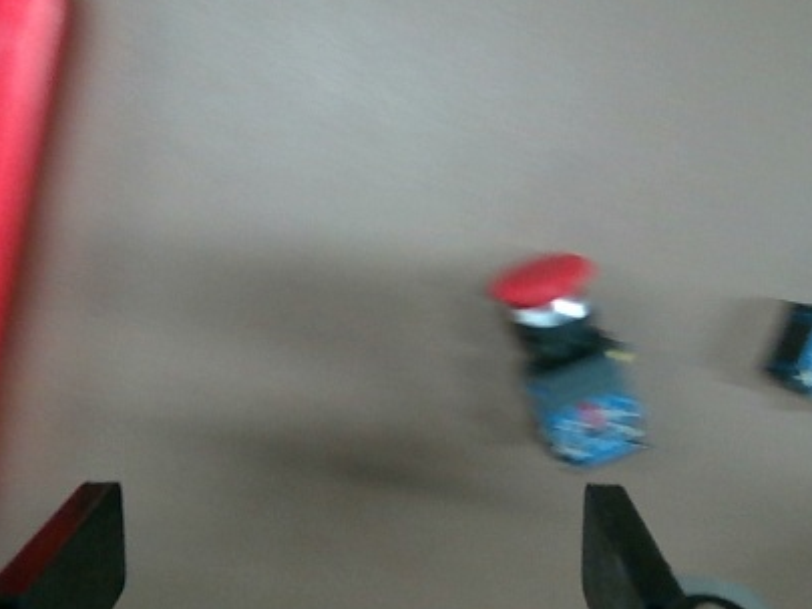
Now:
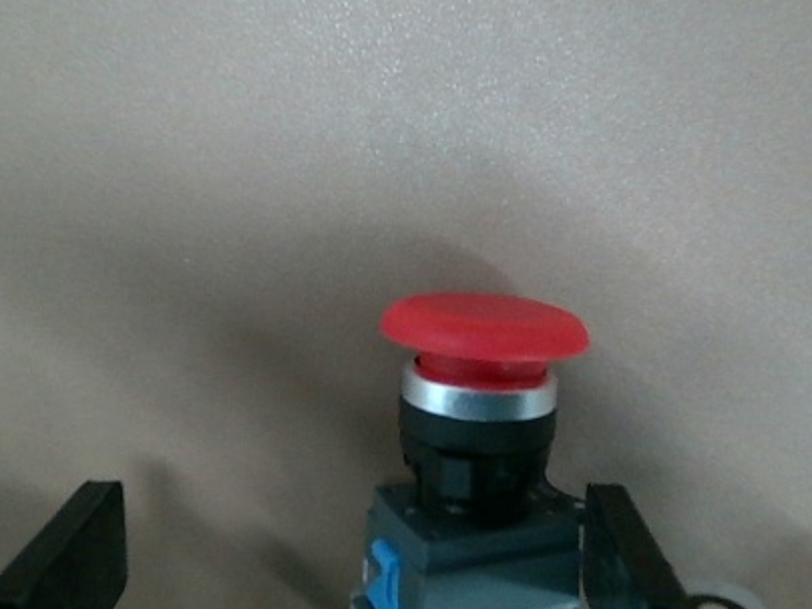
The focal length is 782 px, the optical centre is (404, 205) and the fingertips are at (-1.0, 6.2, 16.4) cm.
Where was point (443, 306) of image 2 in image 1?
[518, 273]
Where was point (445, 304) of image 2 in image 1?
[519, 272]
